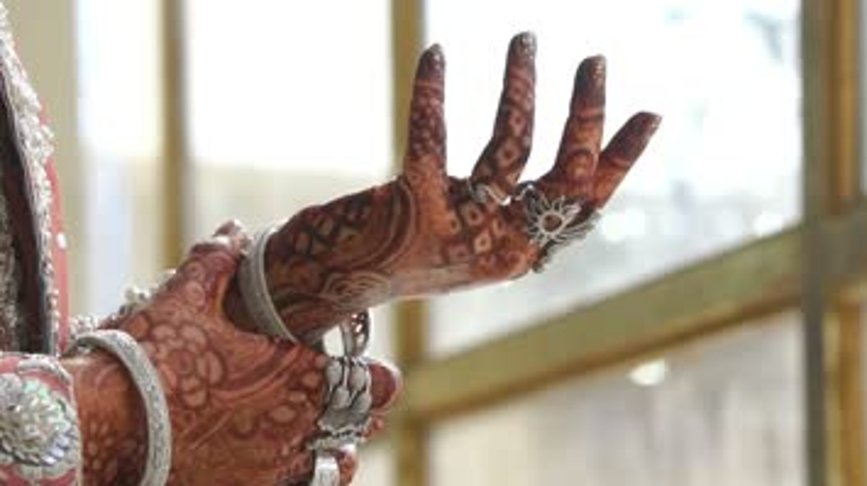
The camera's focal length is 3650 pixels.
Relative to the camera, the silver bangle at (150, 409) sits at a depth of 136 cm.
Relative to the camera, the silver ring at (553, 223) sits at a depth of 137 cm.
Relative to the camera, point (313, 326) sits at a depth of 140 cm.
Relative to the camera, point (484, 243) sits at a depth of 137 cm.
